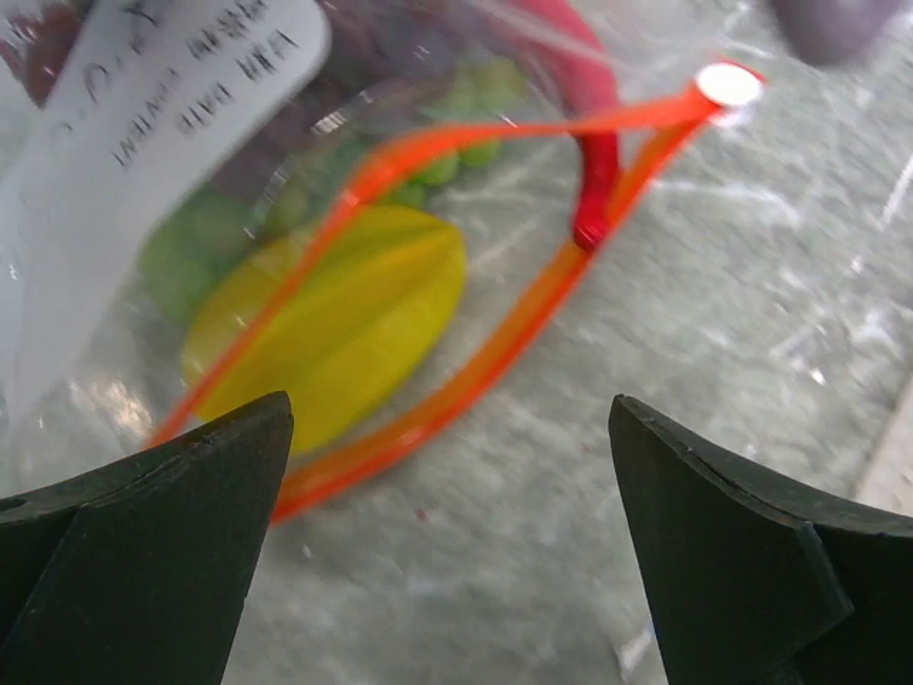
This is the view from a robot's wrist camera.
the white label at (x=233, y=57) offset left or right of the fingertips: left 4 centimetres
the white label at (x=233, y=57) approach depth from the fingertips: 4 centimetres
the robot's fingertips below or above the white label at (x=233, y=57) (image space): below
